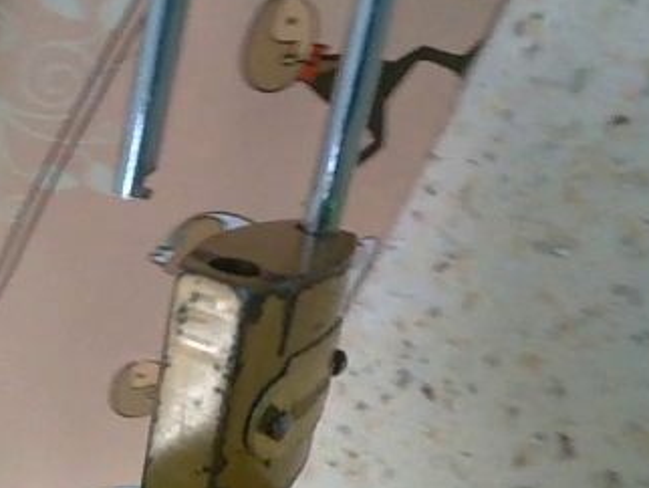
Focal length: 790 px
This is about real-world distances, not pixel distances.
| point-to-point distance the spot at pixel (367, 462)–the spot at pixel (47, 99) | 7.8 centimetres |
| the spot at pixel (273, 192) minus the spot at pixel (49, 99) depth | 2.5 centimetres |
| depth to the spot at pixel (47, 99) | 9.0 centimetres |
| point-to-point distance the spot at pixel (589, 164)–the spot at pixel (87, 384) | 7.7 centimetres |
